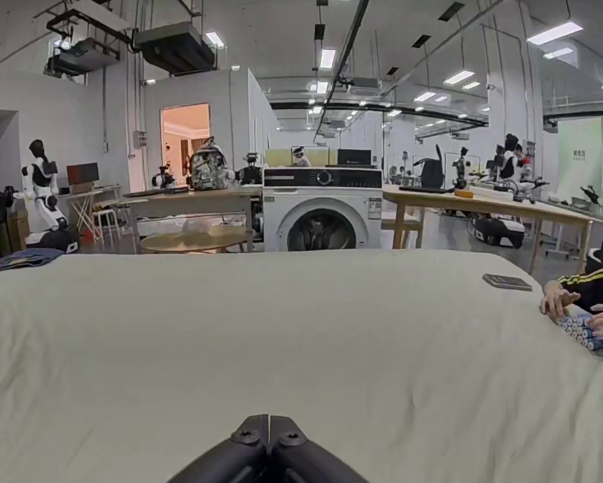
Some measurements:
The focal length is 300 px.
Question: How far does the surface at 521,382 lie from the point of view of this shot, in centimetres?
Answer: 34.9

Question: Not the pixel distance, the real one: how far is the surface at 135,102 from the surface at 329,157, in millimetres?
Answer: 4868

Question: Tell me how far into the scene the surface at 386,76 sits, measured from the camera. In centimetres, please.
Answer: 770.1

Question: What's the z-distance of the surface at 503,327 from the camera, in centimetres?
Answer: 50.9

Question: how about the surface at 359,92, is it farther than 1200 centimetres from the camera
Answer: nope

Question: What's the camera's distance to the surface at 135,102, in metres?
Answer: 5.431

